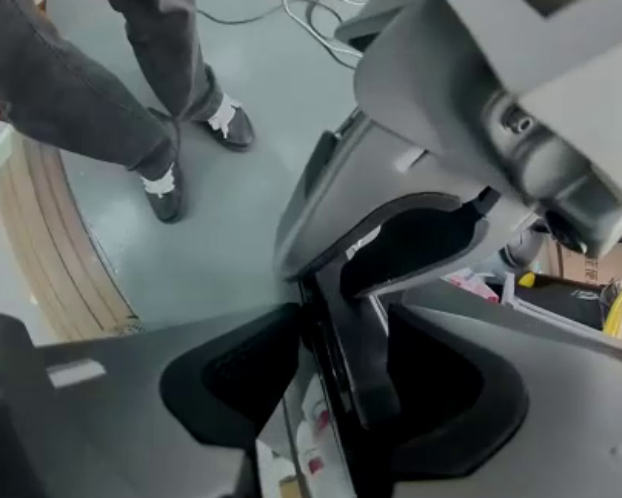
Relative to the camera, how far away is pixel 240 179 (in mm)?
590

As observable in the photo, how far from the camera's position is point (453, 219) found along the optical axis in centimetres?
10.3

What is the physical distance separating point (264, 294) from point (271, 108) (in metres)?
0.526

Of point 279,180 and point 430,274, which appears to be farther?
point 279,180

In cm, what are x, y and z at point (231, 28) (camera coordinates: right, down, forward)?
(-26.2, -62.5, 48.3)

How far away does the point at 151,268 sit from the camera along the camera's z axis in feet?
1.965

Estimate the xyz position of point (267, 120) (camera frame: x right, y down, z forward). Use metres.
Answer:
(-0.128, -0.342, 0.567)

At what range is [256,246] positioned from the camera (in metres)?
0.643

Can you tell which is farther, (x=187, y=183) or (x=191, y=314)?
(x=191, y=314)

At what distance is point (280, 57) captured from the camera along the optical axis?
0.527 metres

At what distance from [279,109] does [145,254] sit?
54.0cm

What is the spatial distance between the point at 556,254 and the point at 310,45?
1.565m

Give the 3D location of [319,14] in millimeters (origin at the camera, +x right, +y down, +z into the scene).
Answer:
(2, -736, 508)

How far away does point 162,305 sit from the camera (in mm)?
625

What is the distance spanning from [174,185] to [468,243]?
58.3 centimetres

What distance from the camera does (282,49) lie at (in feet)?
1.710

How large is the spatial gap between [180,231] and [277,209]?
267 mm

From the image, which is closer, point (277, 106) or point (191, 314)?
point (277, 106)

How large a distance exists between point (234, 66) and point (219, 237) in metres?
0.477

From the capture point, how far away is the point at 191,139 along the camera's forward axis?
541 mm

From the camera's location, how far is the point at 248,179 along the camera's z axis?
0.594 meters
